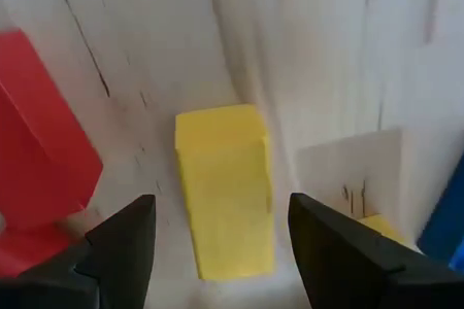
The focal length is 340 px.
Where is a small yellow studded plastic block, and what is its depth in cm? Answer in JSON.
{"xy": [226, 189], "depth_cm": 11.0}
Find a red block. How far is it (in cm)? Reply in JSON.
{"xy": [3, 126], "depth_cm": 9.9}
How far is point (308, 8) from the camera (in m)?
0.111
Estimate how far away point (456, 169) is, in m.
0.140
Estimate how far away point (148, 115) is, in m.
0.128
